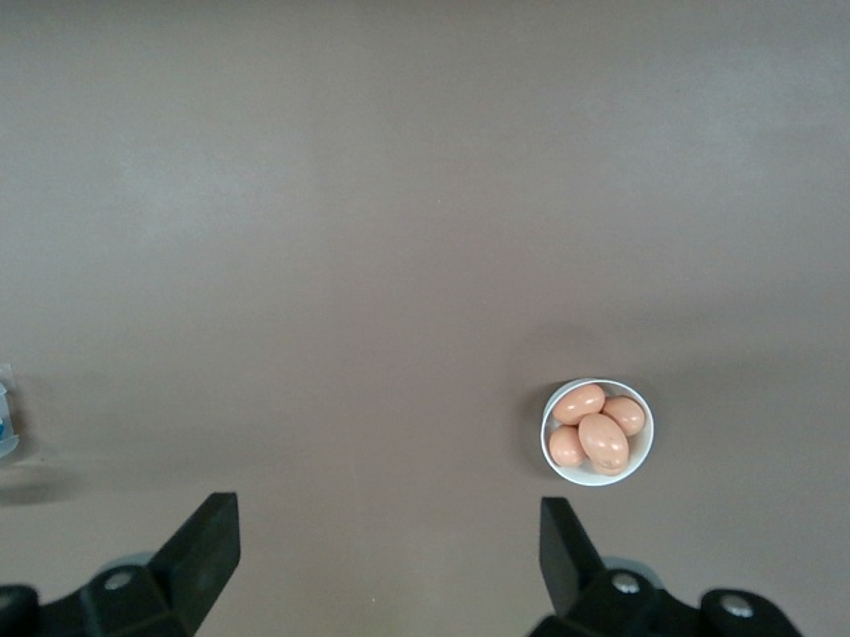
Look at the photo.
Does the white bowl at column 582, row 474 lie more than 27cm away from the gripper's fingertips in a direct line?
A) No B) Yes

B

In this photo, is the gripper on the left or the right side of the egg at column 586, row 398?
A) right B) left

B

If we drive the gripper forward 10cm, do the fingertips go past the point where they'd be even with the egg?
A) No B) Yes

A

